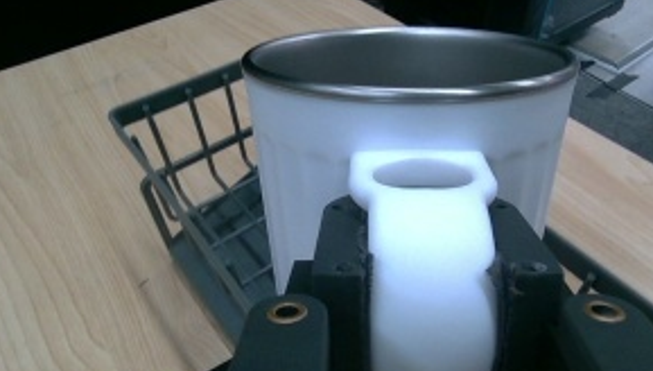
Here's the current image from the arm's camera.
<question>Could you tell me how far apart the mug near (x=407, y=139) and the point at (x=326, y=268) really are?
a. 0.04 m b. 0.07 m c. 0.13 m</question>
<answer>a.</answer>
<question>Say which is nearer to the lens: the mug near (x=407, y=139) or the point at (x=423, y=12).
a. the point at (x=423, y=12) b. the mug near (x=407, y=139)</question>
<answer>b.</answer>
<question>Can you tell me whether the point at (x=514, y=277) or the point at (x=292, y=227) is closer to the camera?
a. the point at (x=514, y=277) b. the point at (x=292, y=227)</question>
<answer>a.</answer>
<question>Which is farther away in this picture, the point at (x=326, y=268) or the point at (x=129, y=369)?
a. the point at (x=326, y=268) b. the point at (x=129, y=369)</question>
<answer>b.</answer>
